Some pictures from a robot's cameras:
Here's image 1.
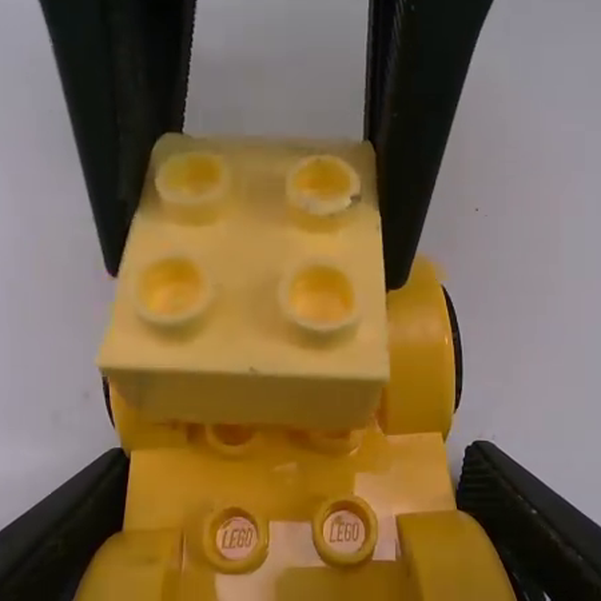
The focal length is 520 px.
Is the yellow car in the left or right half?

right

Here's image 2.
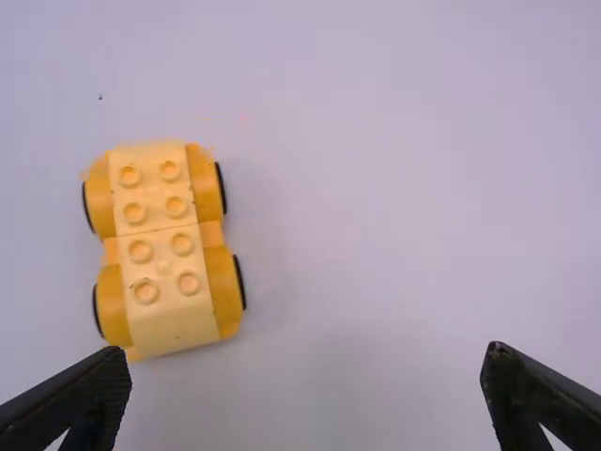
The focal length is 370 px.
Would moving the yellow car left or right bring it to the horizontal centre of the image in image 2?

right

